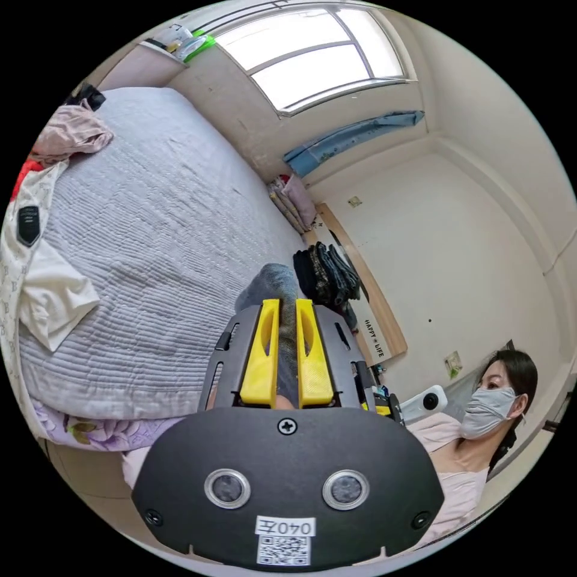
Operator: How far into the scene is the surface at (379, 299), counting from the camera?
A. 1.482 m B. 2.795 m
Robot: A
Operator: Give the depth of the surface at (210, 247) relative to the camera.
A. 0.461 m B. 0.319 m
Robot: A
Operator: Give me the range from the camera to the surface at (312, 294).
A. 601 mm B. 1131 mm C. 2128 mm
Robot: B
